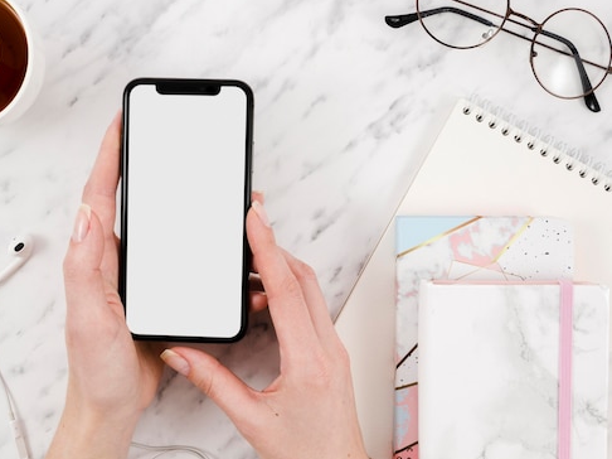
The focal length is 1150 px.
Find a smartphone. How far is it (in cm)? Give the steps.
Pixel: (185, 209)
Edge pixels: (183, 338), (188, 81)
Apparent size = sqrt((188 - 183)**2 + (338 - 81)**2) = 257 px
True size ~ 14.0 cm
Distance = focal length * true size / apparent size = 1150 * 14.0 / 257 = 62.6 cm
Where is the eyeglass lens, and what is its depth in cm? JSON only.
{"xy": [462, 3], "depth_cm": 66.4}
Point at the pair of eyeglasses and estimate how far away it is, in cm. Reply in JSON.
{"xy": [489, 14], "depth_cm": 66.8}
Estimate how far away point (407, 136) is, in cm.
67.0
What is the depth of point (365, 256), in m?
0.671
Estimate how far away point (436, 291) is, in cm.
62.8
